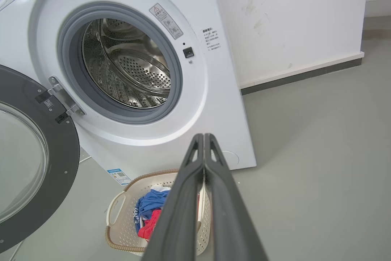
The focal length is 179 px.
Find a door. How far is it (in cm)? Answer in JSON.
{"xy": [17, 151], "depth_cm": 44.3}
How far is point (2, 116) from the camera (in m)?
0.416
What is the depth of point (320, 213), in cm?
50.0
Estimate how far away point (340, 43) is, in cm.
90.6
